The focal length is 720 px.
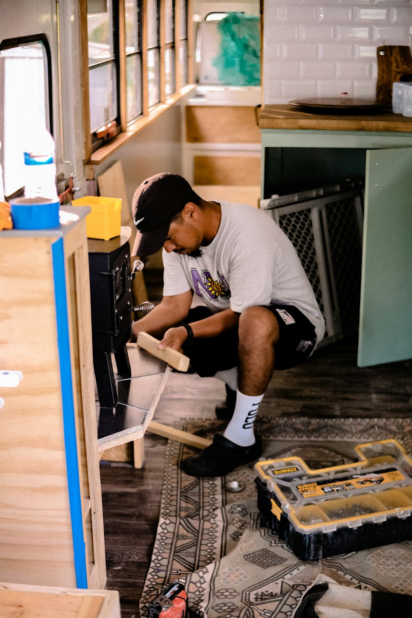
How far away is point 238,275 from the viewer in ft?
8.90

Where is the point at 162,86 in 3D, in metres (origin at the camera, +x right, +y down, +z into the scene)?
(-0.36, -1.83, 5.91)

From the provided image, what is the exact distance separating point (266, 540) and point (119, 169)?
8.21 feet

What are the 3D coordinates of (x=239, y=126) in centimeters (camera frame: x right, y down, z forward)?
(33, -178, 697)

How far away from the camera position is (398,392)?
11.2 feet

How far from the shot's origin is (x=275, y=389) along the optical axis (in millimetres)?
3465

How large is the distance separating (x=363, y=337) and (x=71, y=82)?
188cm

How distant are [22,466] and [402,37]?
11.8 feet

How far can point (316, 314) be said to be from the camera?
2.94 meters

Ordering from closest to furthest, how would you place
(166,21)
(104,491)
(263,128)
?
(104,491) < (263,128) < (166,21)

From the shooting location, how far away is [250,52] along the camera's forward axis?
717cm

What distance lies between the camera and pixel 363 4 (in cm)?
414

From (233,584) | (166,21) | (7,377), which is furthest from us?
(166,21)

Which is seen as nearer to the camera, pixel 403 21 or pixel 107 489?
pixel 107 489

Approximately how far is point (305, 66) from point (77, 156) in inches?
65.1

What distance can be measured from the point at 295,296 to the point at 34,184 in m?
1.57

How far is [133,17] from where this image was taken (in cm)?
494

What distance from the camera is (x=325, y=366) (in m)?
3.75

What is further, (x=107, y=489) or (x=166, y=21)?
(x=166, y=21)

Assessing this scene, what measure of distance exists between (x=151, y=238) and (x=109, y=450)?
2.85 ft

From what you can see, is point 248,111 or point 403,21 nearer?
point 403,21

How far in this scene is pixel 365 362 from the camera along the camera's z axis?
3715mm

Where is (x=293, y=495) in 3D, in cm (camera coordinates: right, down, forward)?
(29, 61, 234)
